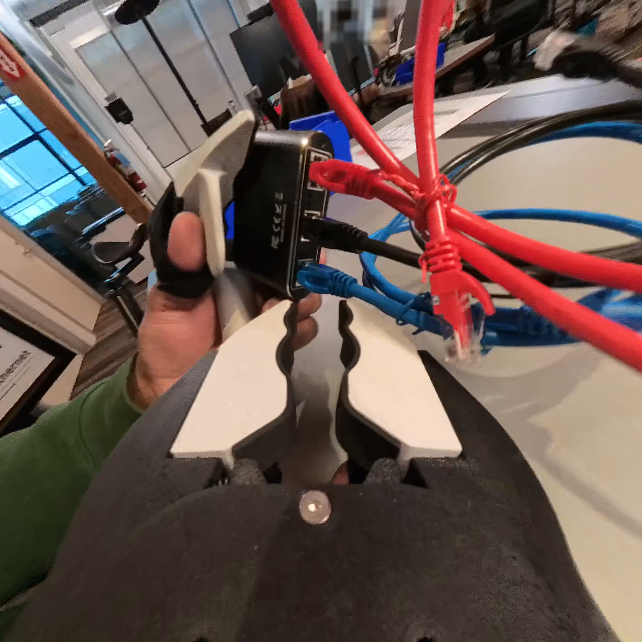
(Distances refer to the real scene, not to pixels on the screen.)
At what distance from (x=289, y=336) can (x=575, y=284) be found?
0.09m

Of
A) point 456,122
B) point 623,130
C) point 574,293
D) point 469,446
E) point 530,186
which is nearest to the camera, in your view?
point 469,446

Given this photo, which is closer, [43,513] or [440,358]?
[440,358]

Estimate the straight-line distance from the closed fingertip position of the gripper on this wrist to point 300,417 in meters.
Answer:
0.10

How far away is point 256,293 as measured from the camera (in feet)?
0.59

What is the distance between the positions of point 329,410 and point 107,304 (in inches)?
172.15

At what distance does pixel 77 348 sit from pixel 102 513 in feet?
12.07

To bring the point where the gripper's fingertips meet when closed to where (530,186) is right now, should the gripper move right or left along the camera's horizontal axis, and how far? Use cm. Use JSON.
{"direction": "right", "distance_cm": 21.4}

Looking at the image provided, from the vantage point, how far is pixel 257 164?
0.441 ft

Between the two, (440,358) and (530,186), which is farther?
(530,186)

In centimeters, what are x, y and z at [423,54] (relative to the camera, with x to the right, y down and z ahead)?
(3.2, -8.3, 8.4)

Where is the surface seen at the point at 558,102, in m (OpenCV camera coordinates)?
(0.325, -0.299, 0.368)

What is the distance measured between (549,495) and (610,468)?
29 mm

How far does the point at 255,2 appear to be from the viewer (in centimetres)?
486.3

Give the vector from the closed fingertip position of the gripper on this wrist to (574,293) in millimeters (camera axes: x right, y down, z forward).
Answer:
(169, -10, 34)

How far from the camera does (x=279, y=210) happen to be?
133 millimetres

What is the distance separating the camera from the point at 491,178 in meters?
0.31

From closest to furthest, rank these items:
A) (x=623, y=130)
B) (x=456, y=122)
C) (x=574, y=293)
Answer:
(x=623, y=130), (x=574, y=293), (x=456, y=122)

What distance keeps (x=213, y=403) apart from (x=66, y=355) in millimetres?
637

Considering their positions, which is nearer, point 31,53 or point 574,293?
point 574,293

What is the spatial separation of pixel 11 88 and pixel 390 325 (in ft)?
10.25

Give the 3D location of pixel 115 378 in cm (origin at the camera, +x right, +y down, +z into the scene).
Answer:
(-15.5, 4.4, 20.3)

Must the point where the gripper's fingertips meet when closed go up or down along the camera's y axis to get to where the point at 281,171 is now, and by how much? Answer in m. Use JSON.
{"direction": "up", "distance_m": 0.062}

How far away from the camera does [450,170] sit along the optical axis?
0.427 ft

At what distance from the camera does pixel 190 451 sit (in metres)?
0.06

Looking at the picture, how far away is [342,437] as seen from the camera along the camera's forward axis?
0.08 m

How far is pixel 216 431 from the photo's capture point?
6.7 centimetres
